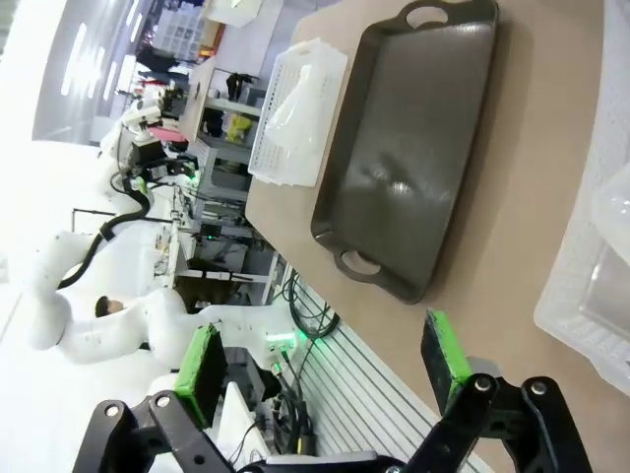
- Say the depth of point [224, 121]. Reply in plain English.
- About 399.4 centimetres.
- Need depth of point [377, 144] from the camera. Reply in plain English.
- It's roughly 51.9 centimetres from the lens.
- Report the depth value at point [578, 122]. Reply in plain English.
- Estimated at 25.8 centimetres.
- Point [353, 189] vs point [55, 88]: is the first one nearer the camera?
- Yep
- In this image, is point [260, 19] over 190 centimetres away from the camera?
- Yep
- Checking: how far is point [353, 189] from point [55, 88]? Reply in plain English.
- About 463.4 centimetres.
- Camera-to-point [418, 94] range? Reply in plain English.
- I'd estimate 45.0 centimetres.
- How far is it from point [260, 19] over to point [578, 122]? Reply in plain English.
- approx 520.7 centimetres
